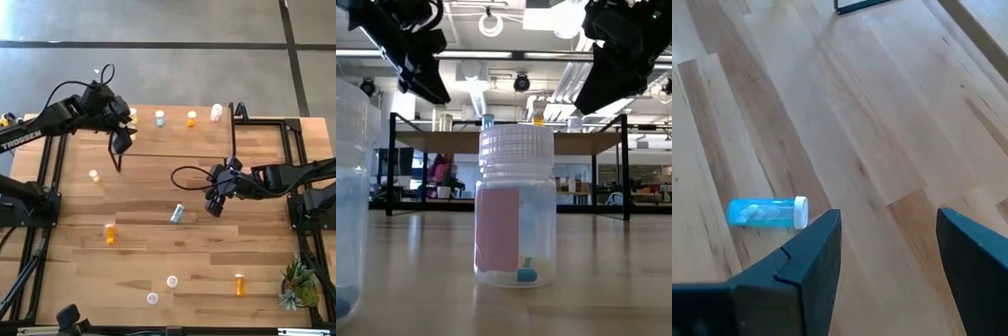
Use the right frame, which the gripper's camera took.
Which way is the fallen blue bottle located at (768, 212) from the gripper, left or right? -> left
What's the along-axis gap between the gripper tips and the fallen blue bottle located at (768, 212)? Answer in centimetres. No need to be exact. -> 12
